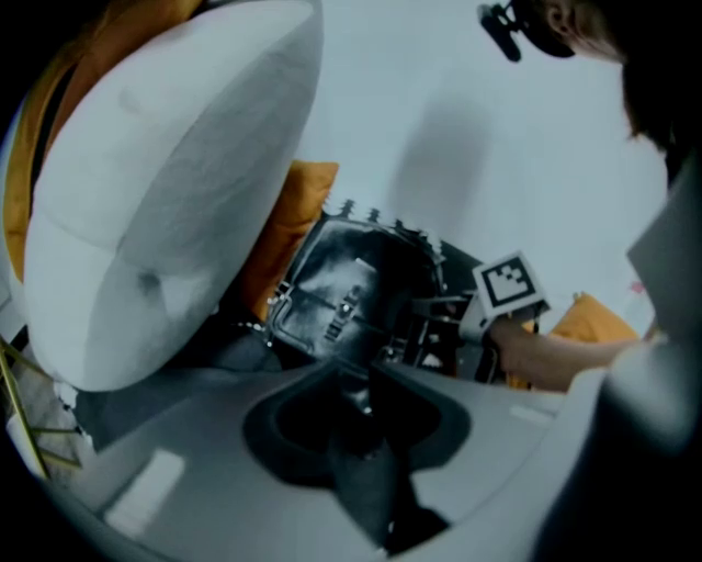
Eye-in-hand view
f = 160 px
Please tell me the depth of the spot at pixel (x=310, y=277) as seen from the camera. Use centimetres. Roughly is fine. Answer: 26 centimetres.
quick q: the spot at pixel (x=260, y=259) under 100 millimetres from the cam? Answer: No.
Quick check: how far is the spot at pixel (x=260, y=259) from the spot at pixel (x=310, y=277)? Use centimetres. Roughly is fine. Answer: 11 centimetres.
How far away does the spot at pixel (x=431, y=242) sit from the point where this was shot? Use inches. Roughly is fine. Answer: 15 inches.
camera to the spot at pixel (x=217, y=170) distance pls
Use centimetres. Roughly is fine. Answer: 7 centimetres.
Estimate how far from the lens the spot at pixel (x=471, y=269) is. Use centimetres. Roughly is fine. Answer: 41 centimetres.
